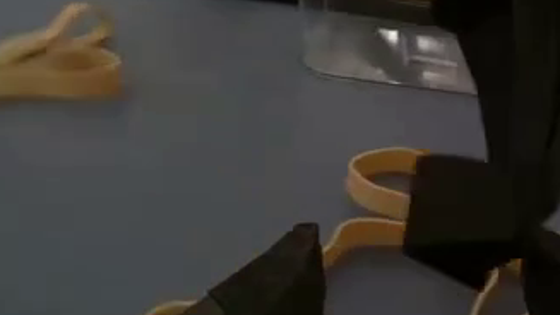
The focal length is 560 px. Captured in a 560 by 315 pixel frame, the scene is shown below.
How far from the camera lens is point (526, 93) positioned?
12.5 centimetres

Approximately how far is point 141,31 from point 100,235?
0.245m

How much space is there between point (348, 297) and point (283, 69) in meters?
0.230

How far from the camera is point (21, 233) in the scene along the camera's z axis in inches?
10.09

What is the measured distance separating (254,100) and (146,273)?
6.46 inches

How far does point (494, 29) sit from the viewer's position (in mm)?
137

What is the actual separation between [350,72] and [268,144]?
0.396 ft

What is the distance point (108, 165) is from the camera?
303 mm

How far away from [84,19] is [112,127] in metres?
0.131

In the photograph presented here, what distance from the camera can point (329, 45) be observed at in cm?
41.8

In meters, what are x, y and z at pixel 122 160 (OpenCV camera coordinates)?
(-0.080, 0.001, 0.306)

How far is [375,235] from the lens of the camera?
0.843 feet

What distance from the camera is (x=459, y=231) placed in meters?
0.123

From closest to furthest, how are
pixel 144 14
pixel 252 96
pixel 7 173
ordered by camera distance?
pixel 7 173, pixel 252 96, pixel 144 14

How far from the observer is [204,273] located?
0.239 meters

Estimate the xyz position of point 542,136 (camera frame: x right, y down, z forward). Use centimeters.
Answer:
(6.1, -0.5, 12.2)

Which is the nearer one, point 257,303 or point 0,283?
point 257,303

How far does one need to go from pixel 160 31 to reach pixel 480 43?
1.179 feet

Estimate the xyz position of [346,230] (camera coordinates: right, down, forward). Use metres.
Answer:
(0.031, 0.033, 0.253)

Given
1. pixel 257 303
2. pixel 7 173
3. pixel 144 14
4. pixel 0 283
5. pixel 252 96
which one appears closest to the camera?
pixel 257 303

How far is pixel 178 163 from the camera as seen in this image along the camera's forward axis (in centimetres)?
30.6

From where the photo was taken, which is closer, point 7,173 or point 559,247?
point 559,247

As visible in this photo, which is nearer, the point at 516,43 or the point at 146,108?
the point at 516,43
